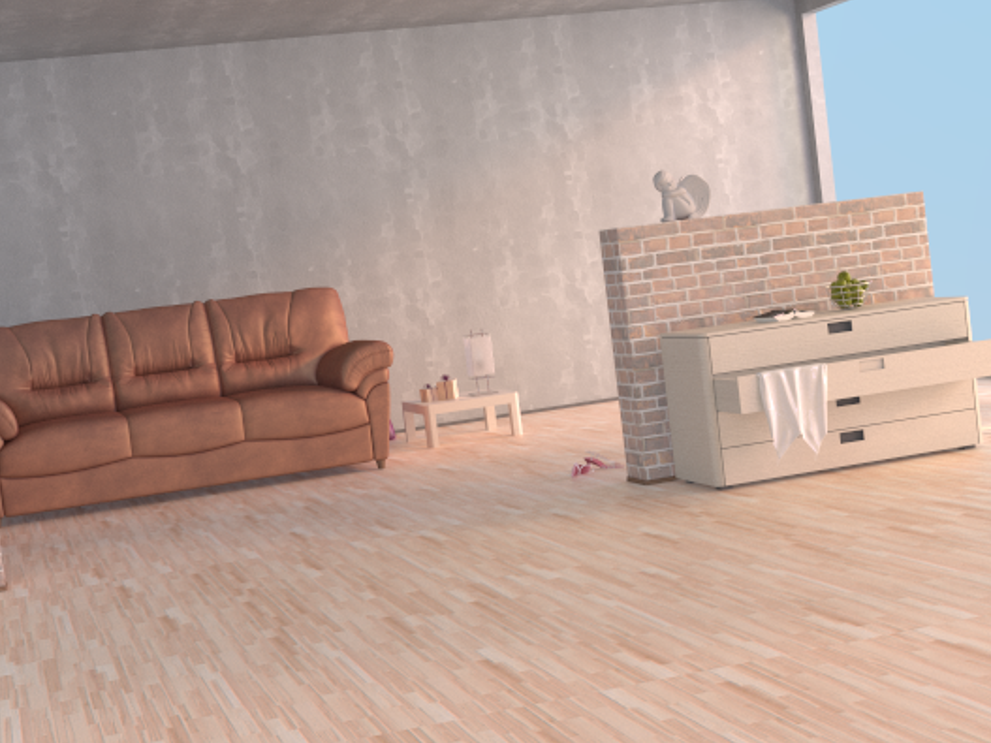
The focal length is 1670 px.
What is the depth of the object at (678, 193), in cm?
694.0
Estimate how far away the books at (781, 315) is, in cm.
666.2
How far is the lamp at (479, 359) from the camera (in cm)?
951.0
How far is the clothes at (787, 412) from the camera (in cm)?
627.2
